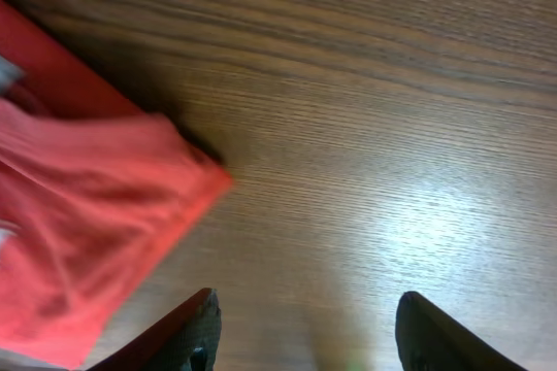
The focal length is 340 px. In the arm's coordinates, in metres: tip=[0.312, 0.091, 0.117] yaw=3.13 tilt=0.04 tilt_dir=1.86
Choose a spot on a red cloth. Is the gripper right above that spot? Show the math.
Red cloth: at (98, 184)
Where the gripper would land: (306, 149)
Gap right in the picture ≈ -0.126 m
Gap up in the picture ≈ -0.016 m
Picture right, in the arm's axes = (cos(yaw), sin(yaw)) = (cos(3.13), sin(3.13)) = (-1.000, 0.012)
Picture up, in the arm's axes = (-sin(yaw), cos(yaw)) = (-0.012, -1.000)
Move = gap right × picture right + gap up × picture up = -0.126 × (-1.000, 0.012) + (-0.016) × (-0.012, -1.000) = (0.126, 0.014) m
Target = tip + move = (0.312, 0.091) + (0.126, 0.014) = (0.438, 0.105) m
Length of the move = √(0.126² + 0.014²) = 0.127 m
Lined up (within 0.02 m)? 0.127 ≥ 0.02, so no
